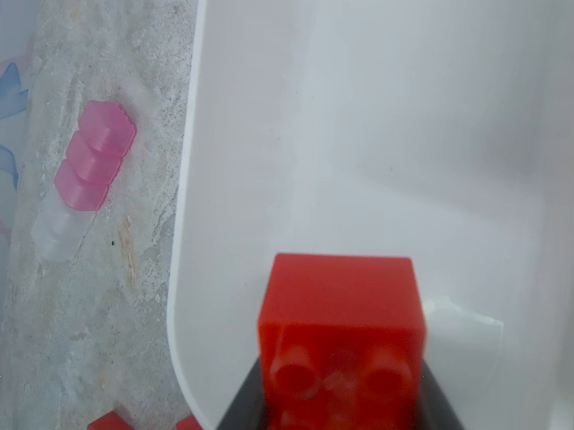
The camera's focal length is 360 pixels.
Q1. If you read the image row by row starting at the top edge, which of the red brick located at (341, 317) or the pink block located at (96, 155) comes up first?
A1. The pink block

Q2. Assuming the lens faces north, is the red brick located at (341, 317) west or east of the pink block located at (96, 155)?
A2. East

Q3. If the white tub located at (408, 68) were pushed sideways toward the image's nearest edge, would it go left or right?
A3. Right

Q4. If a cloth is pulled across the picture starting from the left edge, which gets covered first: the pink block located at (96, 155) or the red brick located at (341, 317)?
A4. The pink block

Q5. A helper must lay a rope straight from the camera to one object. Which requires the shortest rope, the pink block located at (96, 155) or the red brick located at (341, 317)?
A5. The red brick

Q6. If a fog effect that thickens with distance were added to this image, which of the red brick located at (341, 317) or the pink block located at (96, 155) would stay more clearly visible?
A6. The red brick

